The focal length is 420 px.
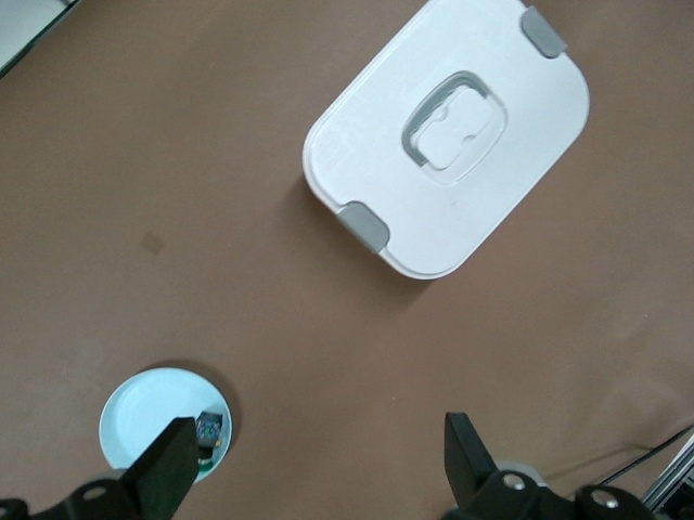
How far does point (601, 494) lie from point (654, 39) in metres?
0.825

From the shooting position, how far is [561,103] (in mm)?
498

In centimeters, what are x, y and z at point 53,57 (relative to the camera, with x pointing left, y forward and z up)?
(39.8, 55.8, 27.7)

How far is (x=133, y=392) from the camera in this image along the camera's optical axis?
611 mm

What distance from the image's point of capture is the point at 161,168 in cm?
59.0

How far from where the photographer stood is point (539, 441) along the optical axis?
2.332ft

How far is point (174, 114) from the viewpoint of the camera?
58.6 cm

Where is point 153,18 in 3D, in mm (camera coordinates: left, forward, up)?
(270, 570, 337)

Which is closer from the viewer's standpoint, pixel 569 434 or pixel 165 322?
pixel 165 322

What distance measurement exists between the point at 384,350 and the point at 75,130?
543mm

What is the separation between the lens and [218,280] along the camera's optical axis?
615 millimetres

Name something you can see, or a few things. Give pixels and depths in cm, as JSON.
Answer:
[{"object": "blue plate", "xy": [136, 412], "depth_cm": 61.5}]

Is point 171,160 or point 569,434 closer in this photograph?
point 171,160

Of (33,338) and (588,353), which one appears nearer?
(33,338)

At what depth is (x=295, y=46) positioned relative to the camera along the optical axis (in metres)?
0.599

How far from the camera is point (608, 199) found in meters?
0.685

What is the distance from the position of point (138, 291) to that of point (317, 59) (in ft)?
1.391

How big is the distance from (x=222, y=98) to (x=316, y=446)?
543 millimetres
